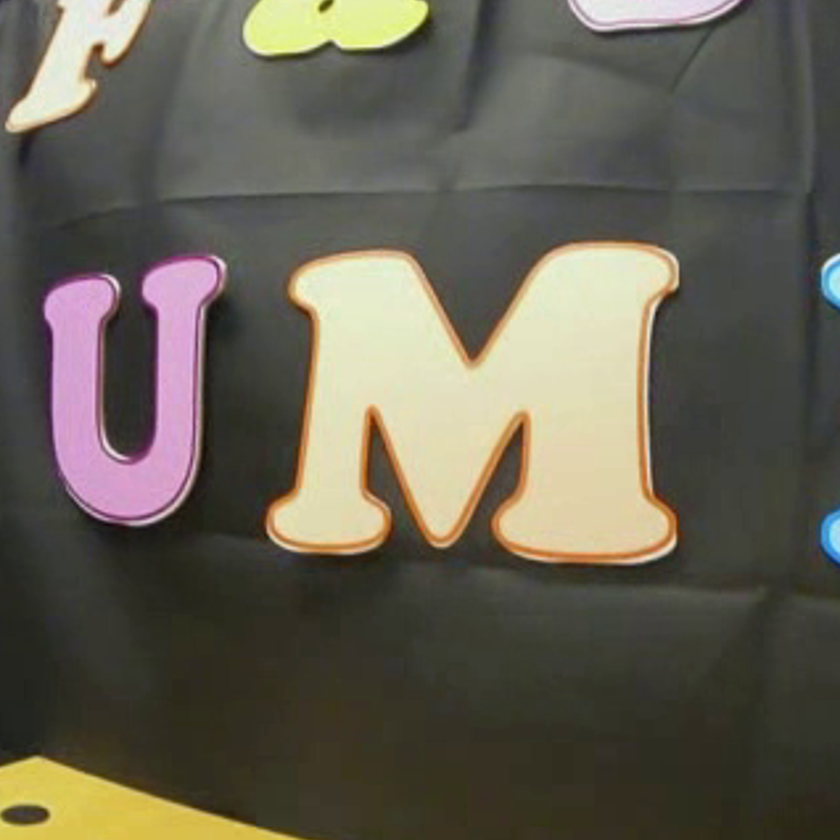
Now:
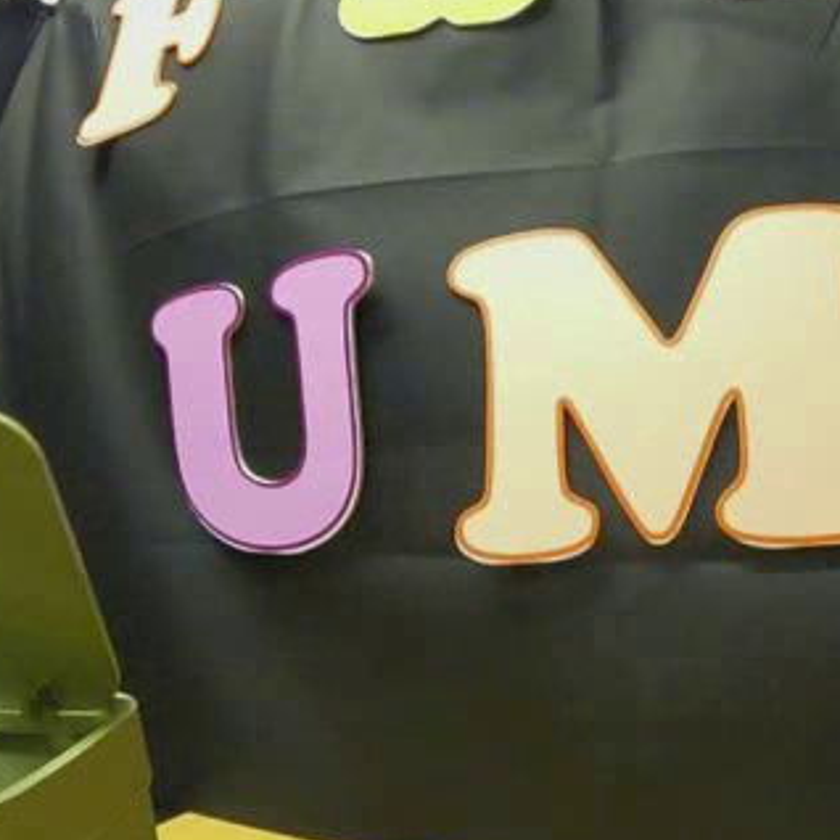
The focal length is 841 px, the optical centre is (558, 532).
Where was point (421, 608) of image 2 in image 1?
[239, 586]
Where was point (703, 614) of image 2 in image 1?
[478, 615]
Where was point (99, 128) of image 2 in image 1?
[25, 116]
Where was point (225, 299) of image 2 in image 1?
[104, 289]
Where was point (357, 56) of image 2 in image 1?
[253, 71]
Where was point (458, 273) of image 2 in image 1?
[299, 284]
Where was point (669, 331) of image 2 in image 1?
[474, 353]
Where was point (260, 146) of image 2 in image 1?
[154, 150]
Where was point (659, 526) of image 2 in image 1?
[441, 531]
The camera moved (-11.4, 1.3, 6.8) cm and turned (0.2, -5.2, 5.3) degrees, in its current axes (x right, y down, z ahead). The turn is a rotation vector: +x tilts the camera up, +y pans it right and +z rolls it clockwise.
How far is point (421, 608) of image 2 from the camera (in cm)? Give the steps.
Same point in image 1: (239, 586)
Lens distortion: too large to triangulate
Depth by eye ~ 73.1 cm
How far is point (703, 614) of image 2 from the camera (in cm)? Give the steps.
Same point in image 1: (478, 615)
Lens distortion: too large to triangulate
Depth by eye ~ 65.6 cm
